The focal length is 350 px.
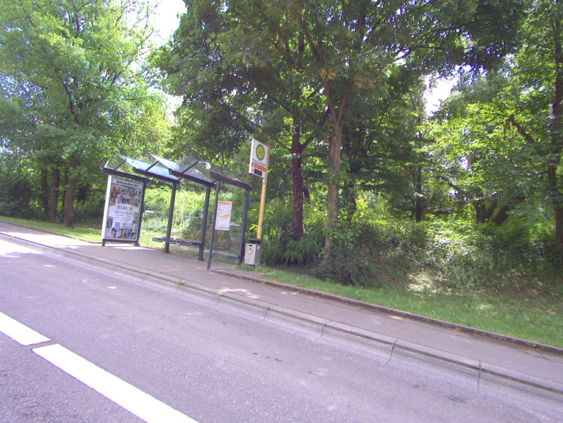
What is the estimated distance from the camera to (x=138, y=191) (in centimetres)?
1207

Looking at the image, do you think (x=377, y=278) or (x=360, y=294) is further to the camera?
(x=377, y=278)

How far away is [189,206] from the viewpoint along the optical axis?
1927 centimetres

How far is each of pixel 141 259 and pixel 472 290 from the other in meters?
9.28

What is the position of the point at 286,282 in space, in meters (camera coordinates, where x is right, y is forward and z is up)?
(0.12, 8.13, -1.60)

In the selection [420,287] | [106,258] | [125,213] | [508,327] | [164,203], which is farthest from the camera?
[164,203]

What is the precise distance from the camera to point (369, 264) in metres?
12.0

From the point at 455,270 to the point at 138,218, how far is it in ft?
35.2

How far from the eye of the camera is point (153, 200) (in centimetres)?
2058

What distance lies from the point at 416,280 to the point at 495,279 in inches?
88.6

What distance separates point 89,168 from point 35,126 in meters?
2.62

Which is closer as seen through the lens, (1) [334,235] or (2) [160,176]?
(1) [334,235]

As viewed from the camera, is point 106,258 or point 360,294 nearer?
point 360,294

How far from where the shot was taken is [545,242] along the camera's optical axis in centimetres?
1190

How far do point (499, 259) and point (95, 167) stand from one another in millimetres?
16884

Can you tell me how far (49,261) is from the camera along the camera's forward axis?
7926 mm

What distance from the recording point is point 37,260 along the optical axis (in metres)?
7.74

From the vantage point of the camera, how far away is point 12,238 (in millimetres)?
10065

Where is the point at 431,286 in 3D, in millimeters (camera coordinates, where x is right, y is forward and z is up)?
(4448, 10378, -2150)

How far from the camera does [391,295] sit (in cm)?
899

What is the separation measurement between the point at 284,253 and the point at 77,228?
1076 centimetres

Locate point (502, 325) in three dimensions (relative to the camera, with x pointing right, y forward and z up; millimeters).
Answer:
(4072, 6448, -2031)

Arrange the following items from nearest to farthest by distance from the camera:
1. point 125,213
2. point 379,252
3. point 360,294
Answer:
point 360,294
point 125,213
point 379,252
